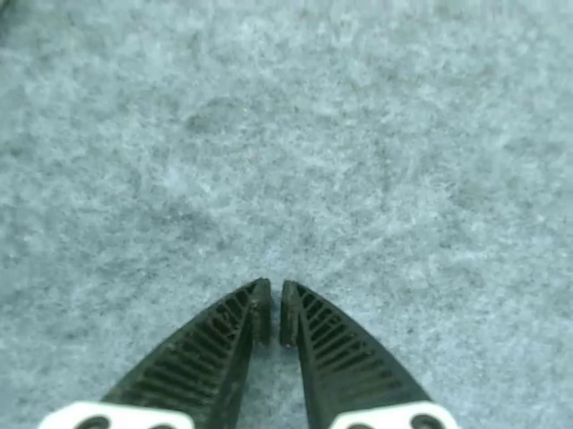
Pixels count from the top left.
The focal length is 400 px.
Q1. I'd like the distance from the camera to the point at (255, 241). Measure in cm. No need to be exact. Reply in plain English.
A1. The distance between the lens and the point at (255, 241) is 12 centimeters.

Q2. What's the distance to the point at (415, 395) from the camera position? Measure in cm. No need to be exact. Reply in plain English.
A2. Seen from the camera, the point at (415, 395) lies at a depth of 8 centimeters.

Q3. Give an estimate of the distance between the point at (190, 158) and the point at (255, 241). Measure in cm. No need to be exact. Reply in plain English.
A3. Measured in 3D, the distance from the point at (190, 158) to the point at (255, 241) is 3 centimeters.

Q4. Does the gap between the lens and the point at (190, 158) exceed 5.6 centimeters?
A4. yes

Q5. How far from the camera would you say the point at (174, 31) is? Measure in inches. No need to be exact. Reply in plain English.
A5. The distance between the lens and the point at (174, 31) is 5 inches.

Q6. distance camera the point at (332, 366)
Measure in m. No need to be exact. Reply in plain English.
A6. From the viewpoint of this photo, the point at (332, 366) is 0.09 meters away.

